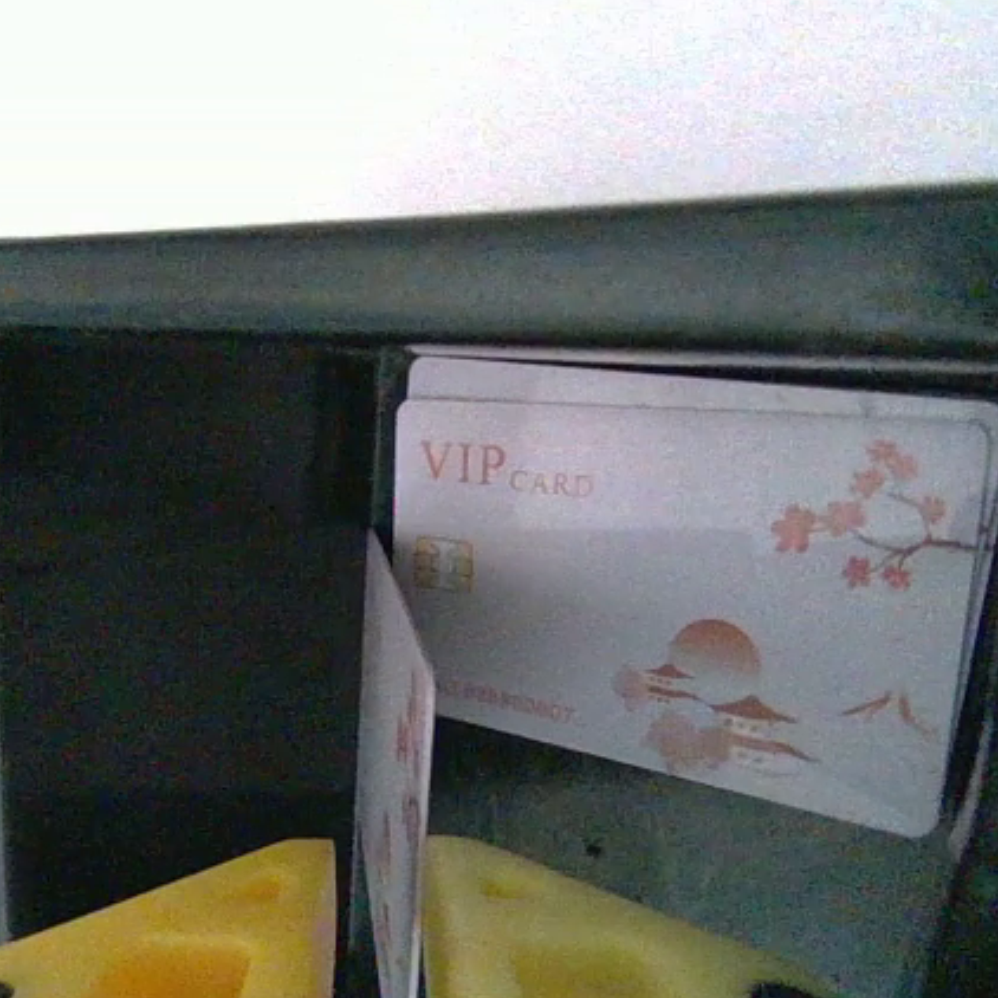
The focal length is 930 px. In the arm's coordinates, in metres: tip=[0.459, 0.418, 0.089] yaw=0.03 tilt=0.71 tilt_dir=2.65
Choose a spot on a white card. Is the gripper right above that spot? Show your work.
White card: at (717, 599)
Where the gripper would land: (620, 729)
Offset right in the image ≈ 0.014 m
Offset up in the image ≈ 0.023 m
Image right, in the arm's axes = (cos(yaw), sin(yaw)) = (cos(0.03), sin(0.03)) = (1.000, 0.030)
Image up, in the arm's axes = (-sin(yaw), cos(yaw)) = (-0.030, 1.000)
Move = offset right × image right + offset up × image up = 0.014 × (1.000, 0.030) + 0.023 × (-0.030, 1.000) = (0.013, 0.023) m
Goal = tip + move = (0.459, 0.418) + (0.013, 0.023) = (0.472, 0.441) m
Distance to move = √(0.013² + 0.023²) = 0.026 m
Lined up (within 0.02 m)? 0.026 ≥ 0.02, so no
